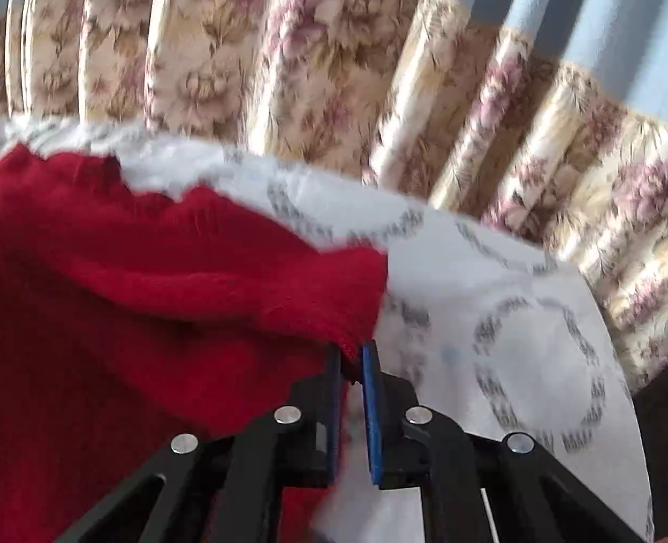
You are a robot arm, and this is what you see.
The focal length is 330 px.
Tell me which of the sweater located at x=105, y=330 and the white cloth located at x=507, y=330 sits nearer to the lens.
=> the sweater
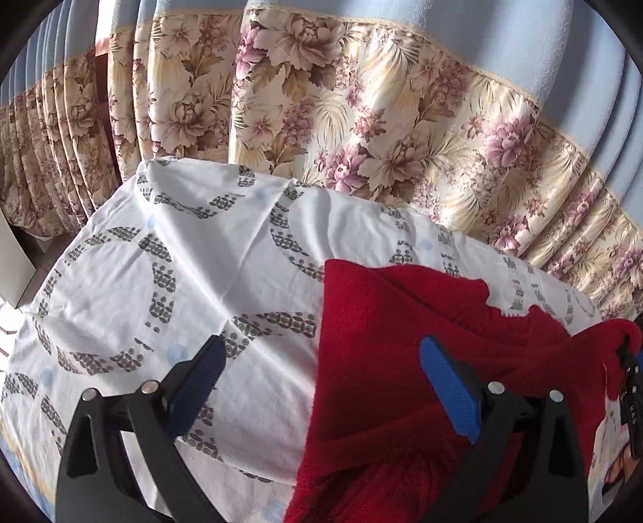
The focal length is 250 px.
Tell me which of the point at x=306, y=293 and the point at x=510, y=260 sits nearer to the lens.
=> the point at x=306, y=293
